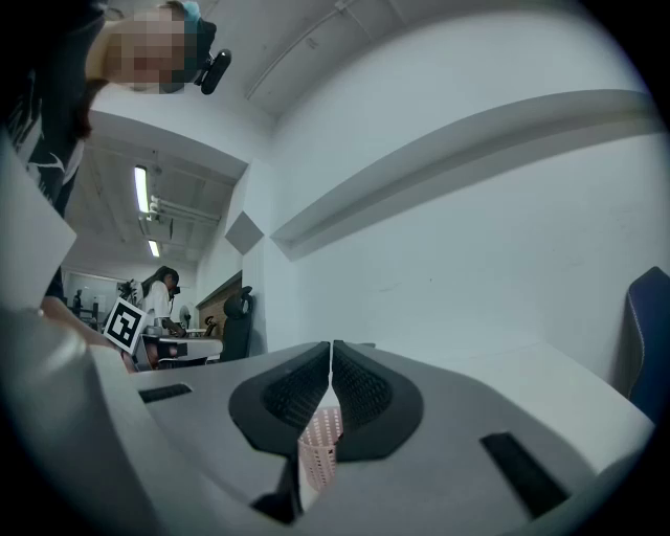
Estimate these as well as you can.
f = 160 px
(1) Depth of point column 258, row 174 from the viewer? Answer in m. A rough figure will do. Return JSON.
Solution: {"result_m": 1.05}
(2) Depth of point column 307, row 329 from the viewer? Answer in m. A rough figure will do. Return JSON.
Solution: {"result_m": 0.87}
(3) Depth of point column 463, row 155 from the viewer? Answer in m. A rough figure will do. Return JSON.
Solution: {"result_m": 0.46}
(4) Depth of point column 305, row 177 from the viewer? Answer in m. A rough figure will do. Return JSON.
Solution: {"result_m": 0.82}
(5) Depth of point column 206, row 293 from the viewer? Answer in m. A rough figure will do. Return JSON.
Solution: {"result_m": 2.66}
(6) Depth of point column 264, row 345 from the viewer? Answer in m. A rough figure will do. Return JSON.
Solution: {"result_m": 0.78}
